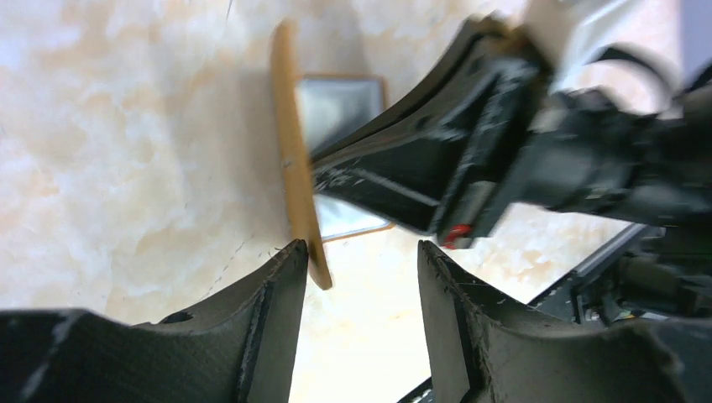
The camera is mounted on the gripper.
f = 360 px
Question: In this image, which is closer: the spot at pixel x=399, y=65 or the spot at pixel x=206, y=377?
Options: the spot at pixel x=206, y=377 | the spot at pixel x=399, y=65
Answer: the spot at pixel x=206, y=377

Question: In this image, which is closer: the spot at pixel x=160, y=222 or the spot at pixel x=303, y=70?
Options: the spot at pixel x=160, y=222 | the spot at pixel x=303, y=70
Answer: the spot at pixel x=160, y=222

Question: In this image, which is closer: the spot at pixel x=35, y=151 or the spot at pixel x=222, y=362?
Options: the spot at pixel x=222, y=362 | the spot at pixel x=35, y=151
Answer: the spot at pixel x=222, y=362

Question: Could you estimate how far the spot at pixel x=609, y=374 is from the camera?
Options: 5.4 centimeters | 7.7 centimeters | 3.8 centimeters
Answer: 3.8 centimeters

